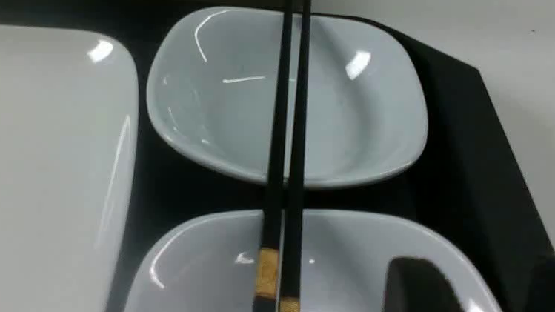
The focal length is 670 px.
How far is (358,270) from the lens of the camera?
26.3cm

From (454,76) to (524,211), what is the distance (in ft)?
0.31

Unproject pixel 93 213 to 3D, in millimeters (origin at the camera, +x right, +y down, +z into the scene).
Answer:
(-75, 24, 273)

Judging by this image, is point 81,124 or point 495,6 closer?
point 81,124

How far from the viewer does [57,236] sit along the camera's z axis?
26.3 centimetres

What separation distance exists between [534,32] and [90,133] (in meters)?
0.29

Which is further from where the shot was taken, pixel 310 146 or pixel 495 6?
pixel 495 6

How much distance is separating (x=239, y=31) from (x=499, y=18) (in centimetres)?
19.1

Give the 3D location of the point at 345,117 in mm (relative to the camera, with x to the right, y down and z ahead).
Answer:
(34, -20, 341)

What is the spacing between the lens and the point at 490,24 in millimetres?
438

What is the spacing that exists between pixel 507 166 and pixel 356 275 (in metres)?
0.09

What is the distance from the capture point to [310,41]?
361 millimetres

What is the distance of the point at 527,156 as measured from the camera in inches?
13.82

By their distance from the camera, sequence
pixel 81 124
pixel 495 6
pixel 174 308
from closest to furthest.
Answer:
pixel 174 308, pixel 81 124, pixel 495 6

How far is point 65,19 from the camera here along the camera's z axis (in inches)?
14.47

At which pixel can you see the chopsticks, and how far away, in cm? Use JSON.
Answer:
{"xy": [297, 148], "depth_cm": 29.7}

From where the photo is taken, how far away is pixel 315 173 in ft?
1.00

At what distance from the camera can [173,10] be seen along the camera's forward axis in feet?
1.24
